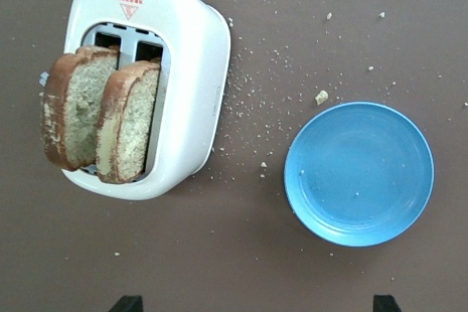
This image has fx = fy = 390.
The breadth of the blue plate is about 7.7 in.
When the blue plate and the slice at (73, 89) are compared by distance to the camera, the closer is the slice.
